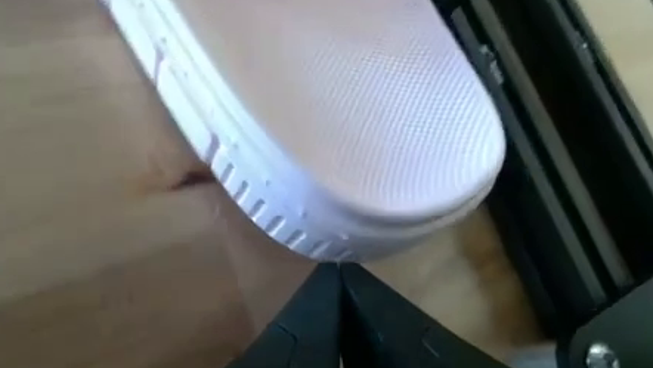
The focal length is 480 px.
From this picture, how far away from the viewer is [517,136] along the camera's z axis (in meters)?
0.15

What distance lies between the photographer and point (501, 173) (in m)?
0.15

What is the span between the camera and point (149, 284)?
10.7cm

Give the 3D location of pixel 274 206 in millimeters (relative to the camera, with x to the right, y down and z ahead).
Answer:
(-11, 5, 103)

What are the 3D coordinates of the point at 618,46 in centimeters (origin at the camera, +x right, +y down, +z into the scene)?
(14.3, -6.7, 24.6)

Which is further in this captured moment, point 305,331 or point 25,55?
point 25,55

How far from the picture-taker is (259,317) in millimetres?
115

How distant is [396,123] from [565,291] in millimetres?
76

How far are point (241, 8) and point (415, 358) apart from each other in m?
0.08

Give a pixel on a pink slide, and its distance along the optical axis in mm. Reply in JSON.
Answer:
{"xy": [333, 96], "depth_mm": 108}

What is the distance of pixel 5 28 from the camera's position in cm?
11.4

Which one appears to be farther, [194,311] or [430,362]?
[194,311]

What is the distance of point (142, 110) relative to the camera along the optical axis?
12.2 cm

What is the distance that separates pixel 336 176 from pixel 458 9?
3.61 inches

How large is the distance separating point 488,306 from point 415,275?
0.087 ft

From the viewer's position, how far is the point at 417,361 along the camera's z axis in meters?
0.06

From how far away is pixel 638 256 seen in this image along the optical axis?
16.6 cm

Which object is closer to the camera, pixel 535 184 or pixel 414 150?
pixel 414 150
